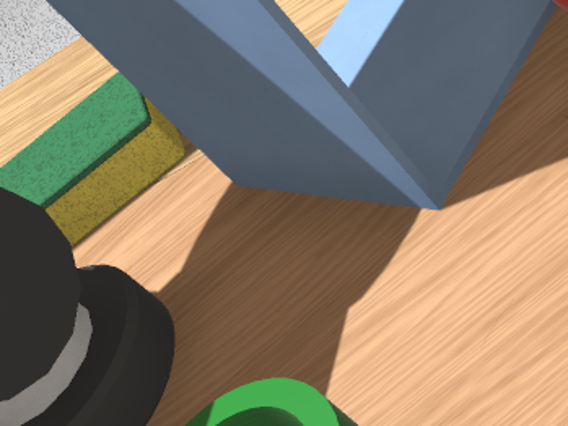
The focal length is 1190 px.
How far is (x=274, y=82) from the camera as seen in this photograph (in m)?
0.532

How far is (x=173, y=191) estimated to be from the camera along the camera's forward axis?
0.712m

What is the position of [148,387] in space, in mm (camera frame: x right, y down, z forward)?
(-65, 85, 586)

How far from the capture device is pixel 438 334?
503 mm

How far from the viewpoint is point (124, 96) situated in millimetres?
739

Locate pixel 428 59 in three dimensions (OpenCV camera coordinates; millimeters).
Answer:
(76, -81, 624)

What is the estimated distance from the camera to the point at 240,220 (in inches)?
25.60

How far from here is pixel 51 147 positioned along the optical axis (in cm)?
75.7

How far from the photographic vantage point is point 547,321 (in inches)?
18.47

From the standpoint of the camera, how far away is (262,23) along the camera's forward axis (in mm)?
490

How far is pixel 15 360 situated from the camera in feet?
1.808

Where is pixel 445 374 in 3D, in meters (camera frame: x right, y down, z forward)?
(0.066, 0.067, 0.486)
